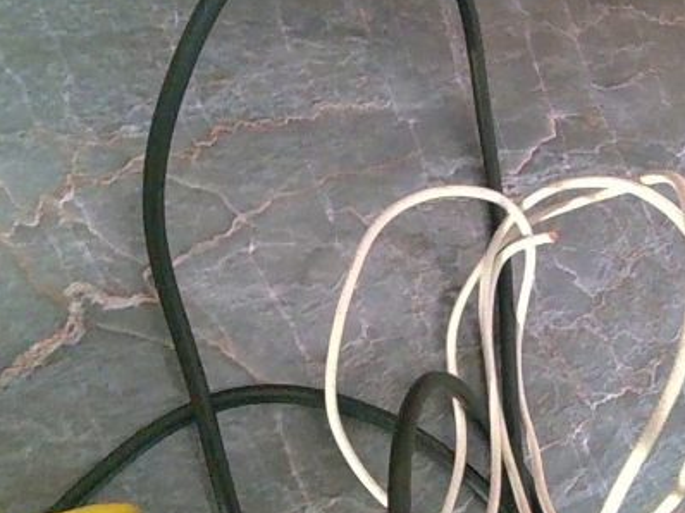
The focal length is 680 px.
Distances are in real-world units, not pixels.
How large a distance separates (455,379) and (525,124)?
5.9 centimetres

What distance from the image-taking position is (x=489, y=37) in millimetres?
149

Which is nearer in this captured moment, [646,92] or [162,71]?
[162,71]

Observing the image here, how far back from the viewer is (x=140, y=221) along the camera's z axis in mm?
116

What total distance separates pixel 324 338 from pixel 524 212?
5.3 cm

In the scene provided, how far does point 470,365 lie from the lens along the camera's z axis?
0.135 metres

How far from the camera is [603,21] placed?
0.533 ft

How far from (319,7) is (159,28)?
31 millimetres

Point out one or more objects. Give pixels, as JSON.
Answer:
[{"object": "thin black cable", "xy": [159, 183]}, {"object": "thin white cable", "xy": [333, 353]}]

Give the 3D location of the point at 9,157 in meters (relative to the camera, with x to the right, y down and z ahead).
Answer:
(-0.052, -0.015, 0.111)

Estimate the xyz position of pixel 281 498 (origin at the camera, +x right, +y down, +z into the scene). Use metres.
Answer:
(-0.011, 0.042, 0.118)

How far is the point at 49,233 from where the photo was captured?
11.1cm

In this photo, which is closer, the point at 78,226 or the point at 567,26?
the point at 78,226

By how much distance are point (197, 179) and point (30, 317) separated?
35mm

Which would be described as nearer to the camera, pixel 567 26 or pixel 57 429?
pixel 57 429

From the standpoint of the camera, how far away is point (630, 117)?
0.161 meters

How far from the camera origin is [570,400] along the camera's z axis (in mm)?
143

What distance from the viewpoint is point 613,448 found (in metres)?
0.145
